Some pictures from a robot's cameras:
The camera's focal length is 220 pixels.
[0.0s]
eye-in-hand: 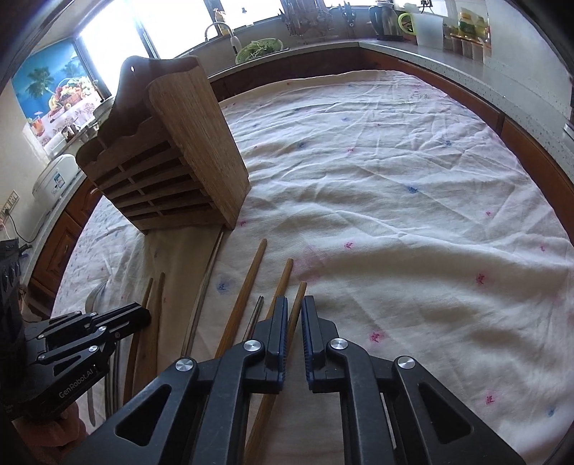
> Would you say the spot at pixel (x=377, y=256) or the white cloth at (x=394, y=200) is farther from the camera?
The white cloth at (x=394, y=200).
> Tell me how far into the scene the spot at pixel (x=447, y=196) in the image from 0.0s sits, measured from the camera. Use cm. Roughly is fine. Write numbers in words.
Fifteen centimetres.
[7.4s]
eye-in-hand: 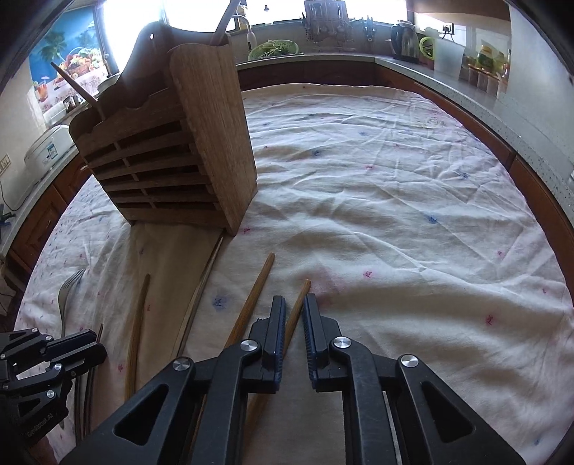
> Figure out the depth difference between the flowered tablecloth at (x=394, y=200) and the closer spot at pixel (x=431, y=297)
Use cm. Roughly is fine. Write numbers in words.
Five centimetres.
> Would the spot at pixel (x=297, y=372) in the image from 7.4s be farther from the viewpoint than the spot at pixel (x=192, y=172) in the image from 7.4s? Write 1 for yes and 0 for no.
0
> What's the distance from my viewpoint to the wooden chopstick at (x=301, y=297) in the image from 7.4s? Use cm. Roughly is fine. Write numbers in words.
Thirteen centimetres.
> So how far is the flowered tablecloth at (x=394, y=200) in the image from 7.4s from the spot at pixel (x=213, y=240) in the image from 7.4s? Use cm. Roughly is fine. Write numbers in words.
Fifteen centimetres.
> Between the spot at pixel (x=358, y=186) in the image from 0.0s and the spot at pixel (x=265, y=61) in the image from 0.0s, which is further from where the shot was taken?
The spot at pixel (x=265, y=61) in the image from 0.0s.
